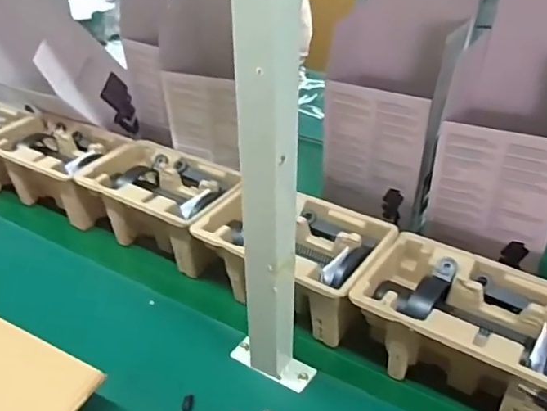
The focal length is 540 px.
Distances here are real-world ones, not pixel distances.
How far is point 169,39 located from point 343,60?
26.7 centimetres

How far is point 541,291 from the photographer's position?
0.59 m

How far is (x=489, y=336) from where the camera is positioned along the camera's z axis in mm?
533

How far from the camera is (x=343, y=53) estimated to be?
0.87 m

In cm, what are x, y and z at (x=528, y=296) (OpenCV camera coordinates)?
(27.9, 10.1, 59.6)

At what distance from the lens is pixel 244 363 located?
0.63 m

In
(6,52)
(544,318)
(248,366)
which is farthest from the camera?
(6,52)

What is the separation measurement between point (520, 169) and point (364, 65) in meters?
0.30

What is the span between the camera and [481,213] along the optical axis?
68.9 cm

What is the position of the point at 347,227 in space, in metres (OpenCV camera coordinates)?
(0.095, 0.030, 0.699)

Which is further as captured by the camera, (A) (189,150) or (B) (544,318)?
(A) (189,150)

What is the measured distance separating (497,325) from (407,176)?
0.26 metres

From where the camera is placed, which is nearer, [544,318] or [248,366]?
[544,318]

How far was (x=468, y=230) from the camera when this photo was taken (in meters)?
0.70

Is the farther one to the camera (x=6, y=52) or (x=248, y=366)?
(x=6, y=52)

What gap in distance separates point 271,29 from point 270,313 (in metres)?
0.28

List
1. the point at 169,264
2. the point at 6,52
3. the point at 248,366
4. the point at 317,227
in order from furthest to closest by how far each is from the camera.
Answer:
the point at 6,52
the point at 169,264
the point at 317,227
the point at 248,366

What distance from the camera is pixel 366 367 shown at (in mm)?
627

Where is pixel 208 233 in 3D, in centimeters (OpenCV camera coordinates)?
(-8.1, 3.7, 67.8)

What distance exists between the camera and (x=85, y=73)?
2.950 feet

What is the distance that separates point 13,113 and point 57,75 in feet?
0.63

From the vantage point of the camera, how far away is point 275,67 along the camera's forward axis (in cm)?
42.4

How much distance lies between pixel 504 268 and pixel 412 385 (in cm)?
16.8
